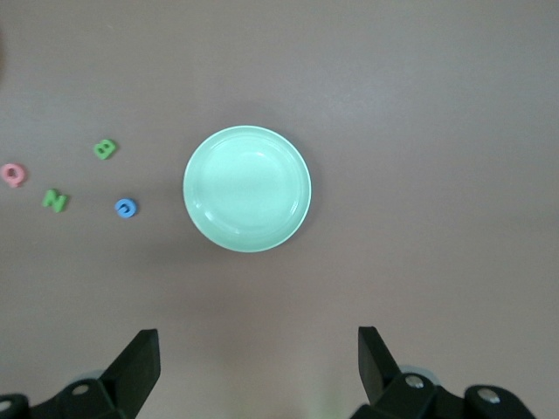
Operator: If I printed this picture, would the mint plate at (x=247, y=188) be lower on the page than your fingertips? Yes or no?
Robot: No.
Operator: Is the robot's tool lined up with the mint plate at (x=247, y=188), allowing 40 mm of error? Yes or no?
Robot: no
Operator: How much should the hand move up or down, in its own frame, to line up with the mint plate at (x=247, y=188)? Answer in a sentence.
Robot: The gripper's vertical error to the mint plate at (x=247, y=188), expressed in its own frame, is 0.050 m up.
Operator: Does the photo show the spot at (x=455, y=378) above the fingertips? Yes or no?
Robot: No.
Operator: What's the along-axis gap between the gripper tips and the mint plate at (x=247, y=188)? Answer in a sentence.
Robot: To be level with the mint plate at (x=247, y=188), the gripper must still advance 0.391 m.
